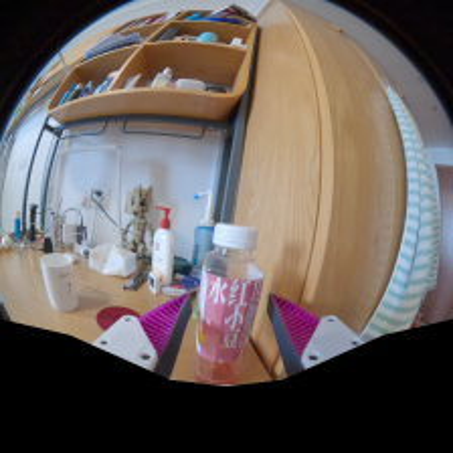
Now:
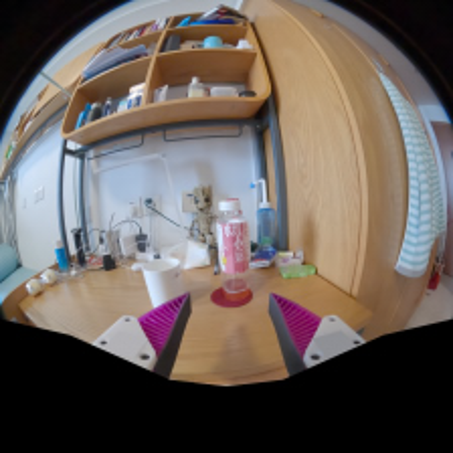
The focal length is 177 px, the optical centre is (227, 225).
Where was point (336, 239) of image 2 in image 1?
[269, 288]
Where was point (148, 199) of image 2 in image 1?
[98, 190]
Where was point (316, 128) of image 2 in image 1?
[277, 129]
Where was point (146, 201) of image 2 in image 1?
[95, 192]
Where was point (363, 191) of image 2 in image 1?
[321, 222]
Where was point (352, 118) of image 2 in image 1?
[326, 107]
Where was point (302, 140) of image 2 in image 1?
[260, 147]
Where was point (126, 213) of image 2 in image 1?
[78, 200]
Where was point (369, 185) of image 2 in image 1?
[334, 213]
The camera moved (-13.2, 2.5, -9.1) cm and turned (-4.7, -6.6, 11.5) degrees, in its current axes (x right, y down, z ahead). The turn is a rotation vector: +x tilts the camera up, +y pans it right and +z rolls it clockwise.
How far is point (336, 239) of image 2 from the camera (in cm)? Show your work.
Same point in image 1: (269, 288)
Lens distortion: too large to triangulate
Depth by eye ≈ 32.9 cm
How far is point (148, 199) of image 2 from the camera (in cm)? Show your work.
Same point in image 1: (98, 190)
Lens distortion: too large to triangulate
Depth by eye ≈ 67.8 cm
